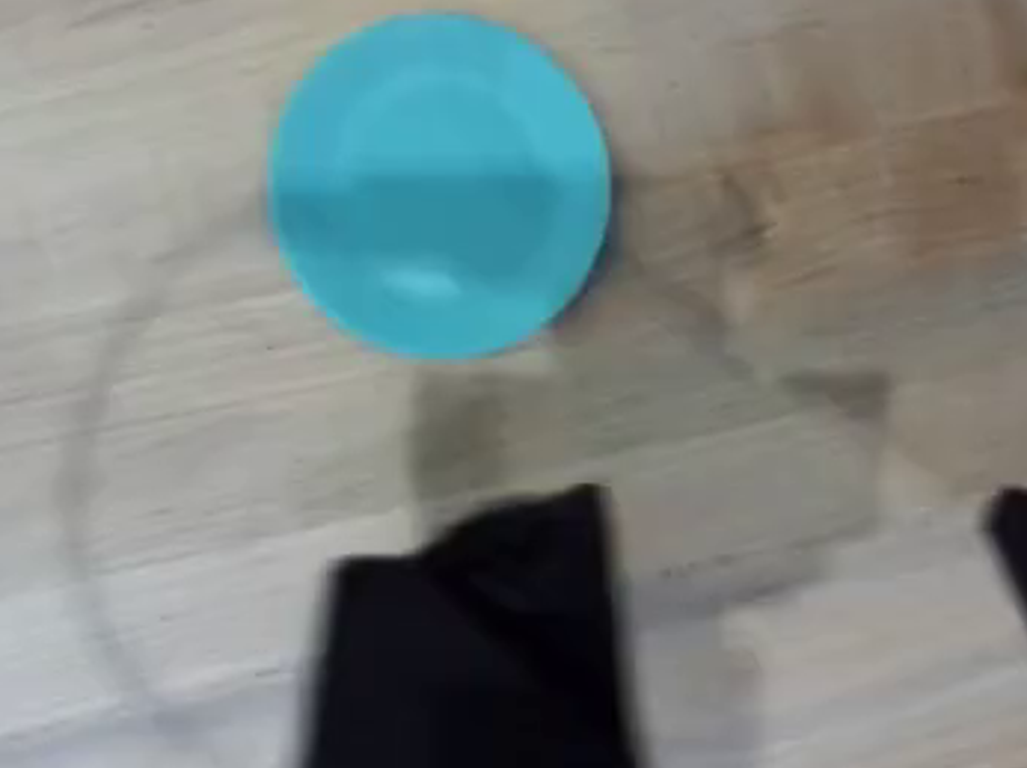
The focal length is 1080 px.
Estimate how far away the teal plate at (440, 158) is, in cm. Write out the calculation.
Physical size: about 11.4 cm
Edge pixels: (439, 16), (439, 357)
Apparent size = 357 - 16 = 341 px
Distance = focal length * physical size / apparent size = 1080 * 11.4 / 341 = 36.1 cm
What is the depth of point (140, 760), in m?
0.391
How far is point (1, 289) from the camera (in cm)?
36.8
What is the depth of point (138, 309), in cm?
37.2
